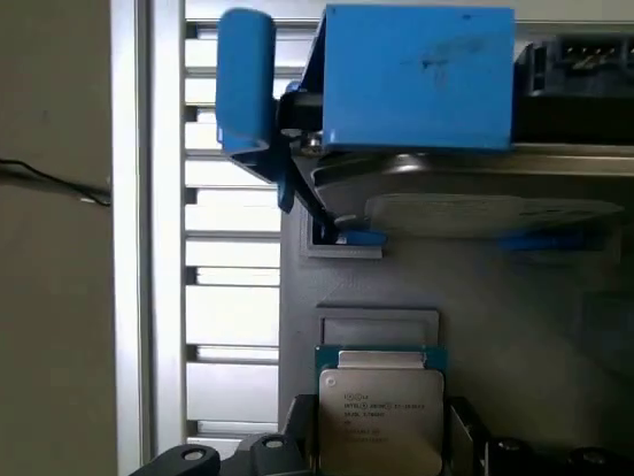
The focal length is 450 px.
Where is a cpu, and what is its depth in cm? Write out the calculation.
Pixel: (379, 419)
Opposite edges: (318, 421), (443, 424)
Size in pixels = √((443 − 318)² + (424 − 421)²) = 125 px
Physical size ≈ 3.8 cm
Distance from the camera = focal length × physical size ÷ size in pixels = 450 × 3.8 ÷ 125 = 13.7 cm
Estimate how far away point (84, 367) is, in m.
1.051
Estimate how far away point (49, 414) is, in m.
1.065
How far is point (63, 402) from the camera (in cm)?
106.0
